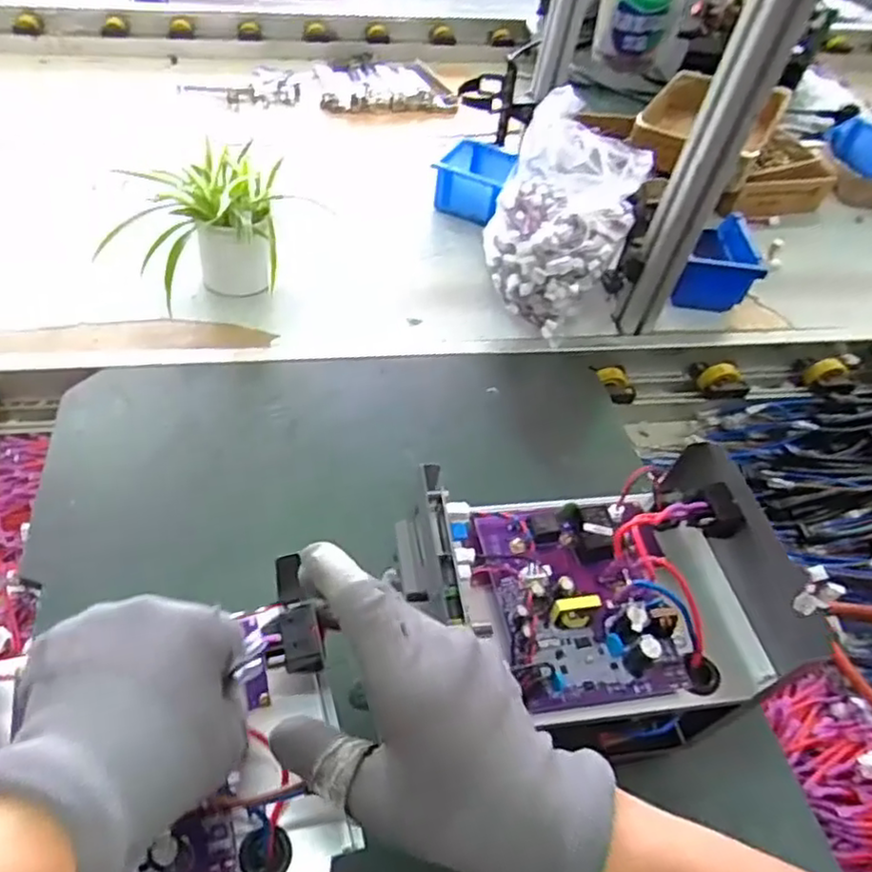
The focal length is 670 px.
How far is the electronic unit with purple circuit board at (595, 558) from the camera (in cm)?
42.9
